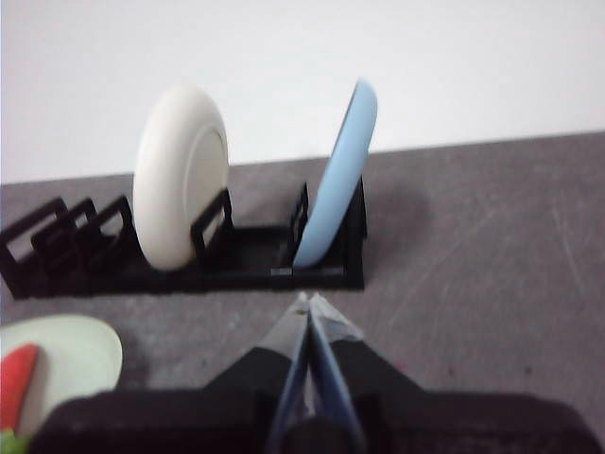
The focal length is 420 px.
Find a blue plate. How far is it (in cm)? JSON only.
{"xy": [339, 176], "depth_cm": 33.9}
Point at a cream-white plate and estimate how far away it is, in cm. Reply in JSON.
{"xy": [180, 189], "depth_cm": 38.8}
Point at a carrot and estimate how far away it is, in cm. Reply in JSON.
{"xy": [16, 376], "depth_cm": 34.5}
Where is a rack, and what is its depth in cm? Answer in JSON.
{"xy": [236, 255], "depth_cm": 50.6}
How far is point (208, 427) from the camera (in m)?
0.053
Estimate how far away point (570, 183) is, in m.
0.562
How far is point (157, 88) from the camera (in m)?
0.771
